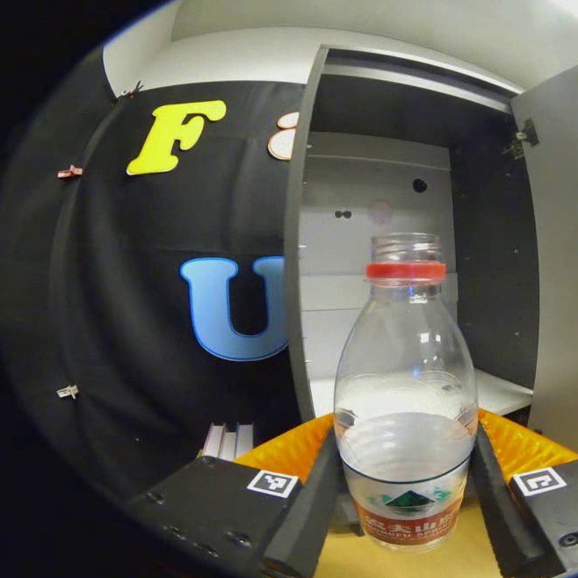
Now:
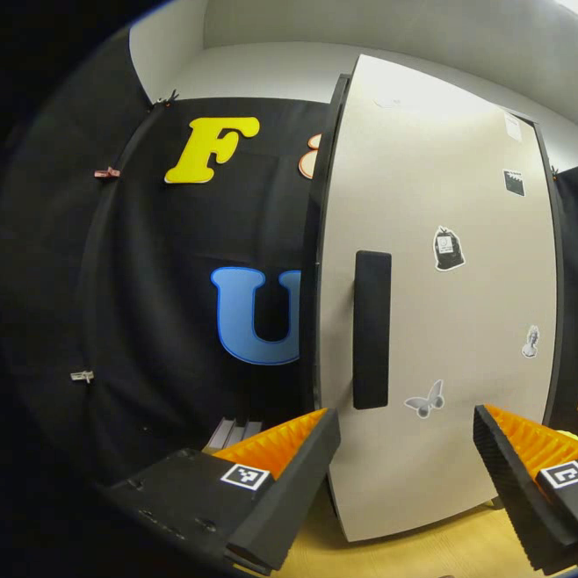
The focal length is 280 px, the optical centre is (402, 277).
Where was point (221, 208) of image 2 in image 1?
[187, 197]
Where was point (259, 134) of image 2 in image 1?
[225, 117]
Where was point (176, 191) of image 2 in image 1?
[138, 184]
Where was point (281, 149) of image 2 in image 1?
[249, 131]
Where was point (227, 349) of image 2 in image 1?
[205, 347]
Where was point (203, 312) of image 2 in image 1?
[176, 310]
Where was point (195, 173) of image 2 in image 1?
[158, 162]
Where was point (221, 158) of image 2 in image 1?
[186, 144]
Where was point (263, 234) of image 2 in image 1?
[233, 220]
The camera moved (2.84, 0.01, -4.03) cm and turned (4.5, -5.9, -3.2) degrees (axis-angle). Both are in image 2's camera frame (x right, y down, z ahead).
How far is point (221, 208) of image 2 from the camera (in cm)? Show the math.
Same point in image 1: (187, 197)
Lens distortion: too large to triangulate
Estimated depth ~ 69.7 cm
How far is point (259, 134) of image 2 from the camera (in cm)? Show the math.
Same point in image 1: (225, 117)
Lens distortion: too large to triangulate
Estimated depth ~ 77.9 cm
